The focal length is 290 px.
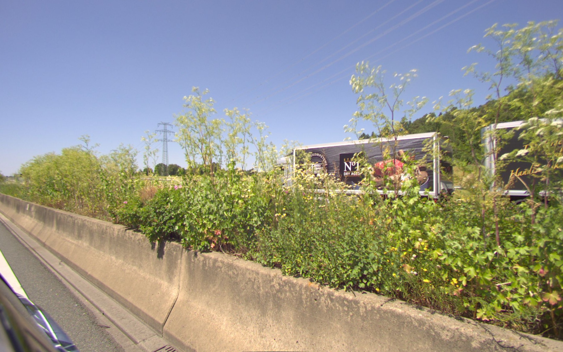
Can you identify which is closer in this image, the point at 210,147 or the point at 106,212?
the point at 210,147

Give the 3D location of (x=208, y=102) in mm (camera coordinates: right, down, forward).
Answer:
(-831, -846, 3534)

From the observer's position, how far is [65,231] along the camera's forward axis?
621 centimetres

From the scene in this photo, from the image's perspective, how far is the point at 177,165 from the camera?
305 cm

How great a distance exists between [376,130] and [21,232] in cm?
1120

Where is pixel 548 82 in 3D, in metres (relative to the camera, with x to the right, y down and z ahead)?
(1.68, -0.56, 1.81)

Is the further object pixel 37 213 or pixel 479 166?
pixel 37 213

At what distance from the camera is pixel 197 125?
11.2 ft

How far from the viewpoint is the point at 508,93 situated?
6.14 ft

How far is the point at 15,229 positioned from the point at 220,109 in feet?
34.0

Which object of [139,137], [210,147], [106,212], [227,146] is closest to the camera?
[210,147]

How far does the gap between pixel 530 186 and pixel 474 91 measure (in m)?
0.62

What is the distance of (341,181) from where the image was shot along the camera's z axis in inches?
110

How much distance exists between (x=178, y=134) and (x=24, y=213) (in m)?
10.2

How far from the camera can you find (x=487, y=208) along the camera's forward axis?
6.60ft

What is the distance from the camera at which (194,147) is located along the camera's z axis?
3.44m

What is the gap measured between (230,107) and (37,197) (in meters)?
9.26

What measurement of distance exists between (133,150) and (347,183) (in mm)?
6614

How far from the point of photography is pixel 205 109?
3.35 m

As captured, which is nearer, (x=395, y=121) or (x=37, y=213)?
(x=395, y=121)

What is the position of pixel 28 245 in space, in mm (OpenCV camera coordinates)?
(-6126, 1678, 7207)

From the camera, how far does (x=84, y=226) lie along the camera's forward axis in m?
5.35

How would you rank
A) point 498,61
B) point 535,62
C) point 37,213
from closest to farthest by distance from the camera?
1. point 535,62
2. point 498,61
3. point 37,213
